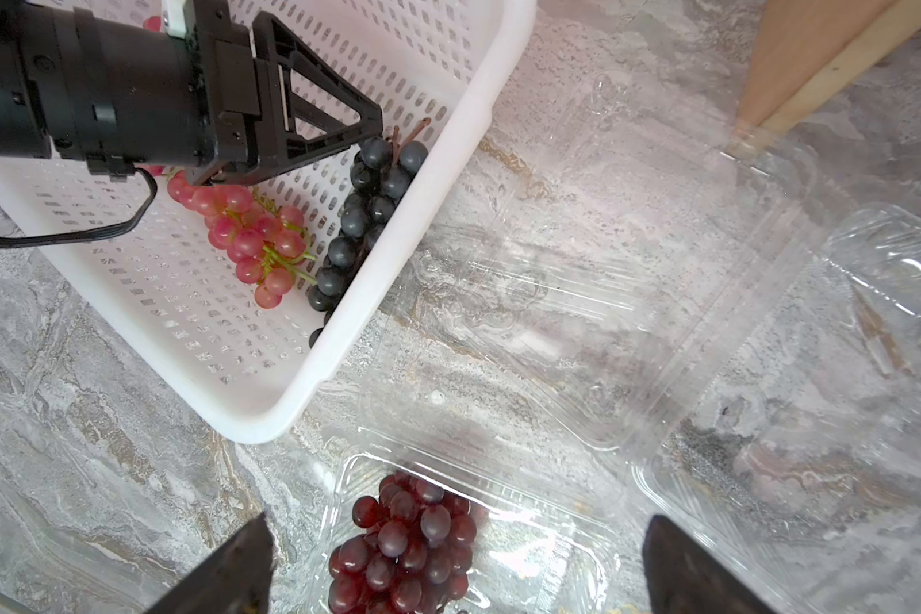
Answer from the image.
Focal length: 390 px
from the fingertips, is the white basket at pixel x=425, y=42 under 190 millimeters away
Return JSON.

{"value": false}

